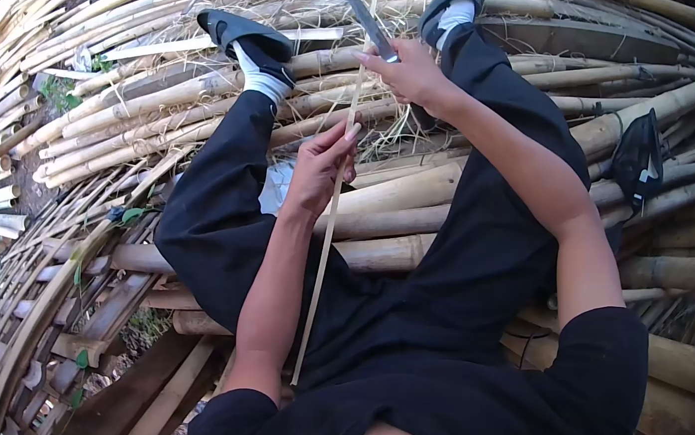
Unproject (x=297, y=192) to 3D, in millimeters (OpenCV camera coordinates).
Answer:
(-63, -31, 381)

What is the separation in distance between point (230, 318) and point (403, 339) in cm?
26.3

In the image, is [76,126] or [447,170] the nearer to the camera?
[447,170]

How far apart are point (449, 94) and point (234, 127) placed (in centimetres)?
38.4

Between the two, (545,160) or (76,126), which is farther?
(76,126)

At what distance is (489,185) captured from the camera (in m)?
0.411

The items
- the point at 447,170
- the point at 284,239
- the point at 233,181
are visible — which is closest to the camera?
the point at 284,239

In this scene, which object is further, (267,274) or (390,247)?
(390,247)

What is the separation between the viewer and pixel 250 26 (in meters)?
0.571

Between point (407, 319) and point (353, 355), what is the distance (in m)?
0.097

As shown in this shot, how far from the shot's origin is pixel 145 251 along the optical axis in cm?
50.6

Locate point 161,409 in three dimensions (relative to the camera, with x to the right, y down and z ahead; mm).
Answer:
(-351, 400, 433)

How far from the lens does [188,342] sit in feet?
2.093

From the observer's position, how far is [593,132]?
0.486m

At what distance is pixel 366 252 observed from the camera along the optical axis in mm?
486

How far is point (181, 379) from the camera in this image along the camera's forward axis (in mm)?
529

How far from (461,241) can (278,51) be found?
22.48 inches

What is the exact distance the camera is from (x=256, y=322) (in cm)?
38.5

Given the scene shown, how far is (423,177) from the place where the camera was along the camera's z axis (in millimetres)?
528

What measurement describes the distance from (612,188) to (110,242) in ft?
3.392

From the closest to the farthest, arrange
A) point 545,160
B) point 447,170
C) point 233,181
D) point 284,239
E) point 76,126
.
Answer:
point 545,160
point 284,239
point 233,181
point 447,170
point 76,126

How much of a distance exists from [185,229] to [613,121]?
890 millimetres

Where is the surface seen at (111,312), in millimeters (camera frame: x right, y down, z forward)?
(-426, 196, 423)
